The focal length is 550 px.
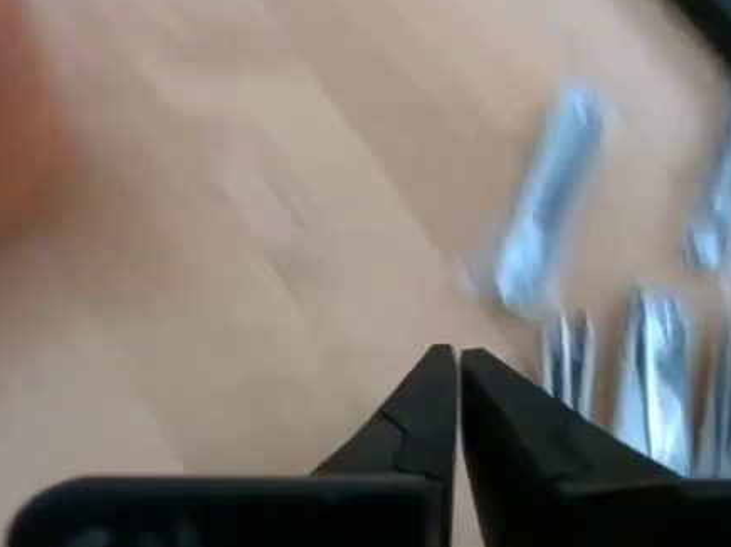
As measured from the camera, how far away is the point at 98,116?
17.1cm

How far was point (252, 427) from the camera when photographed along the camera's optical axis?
14.7 centimetres

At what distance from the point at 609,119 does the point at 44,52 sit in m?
0.200

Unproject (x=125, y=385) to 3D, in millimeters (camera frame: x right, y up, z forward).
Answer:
(-62, -29, 145)

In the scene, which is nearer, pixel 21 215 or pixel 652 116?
pixel 21 215

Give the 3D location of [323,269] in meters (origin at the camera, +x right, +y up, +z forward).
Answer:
(-0.012, 0.001, 0.166)

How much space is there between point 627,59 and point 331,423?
0.634 feet

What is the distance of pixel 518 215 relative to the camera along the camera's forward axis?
7.24 inches

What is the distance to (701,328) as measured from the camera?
0.597 feet

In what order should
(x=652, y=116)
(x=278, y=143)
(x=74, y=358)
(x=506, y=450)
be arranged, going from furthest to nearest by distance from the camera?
(x=652, y=116), (x=278, y=143), (x=74, y=358), (x=506, y=450)

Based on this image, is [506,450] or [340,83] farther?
[340,83]

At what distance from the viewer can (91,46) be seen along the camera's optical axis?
179 mm

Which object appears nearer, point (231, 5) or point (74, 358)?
point (74, 358)

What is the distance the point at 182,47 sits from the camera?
185 millimetres

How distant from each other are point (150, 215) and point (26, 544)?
0.135m

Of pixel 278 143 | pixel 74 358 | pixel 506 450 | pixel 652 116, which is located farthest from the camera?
pixel 652 116

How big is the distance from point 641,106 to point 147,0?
191 millimetres

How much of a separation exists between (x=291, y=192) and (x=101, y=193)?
5.4 cm

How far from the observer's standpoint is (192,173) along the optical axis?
0.556 feet

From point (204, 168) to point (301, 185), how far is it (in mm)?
30

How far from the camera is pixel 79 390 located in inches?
5.62

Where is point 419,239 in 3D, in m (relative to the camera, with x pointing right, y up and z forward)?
(0.018, 0.011, 0.175)

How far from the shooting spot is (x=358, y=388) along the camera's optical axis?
0.155 m
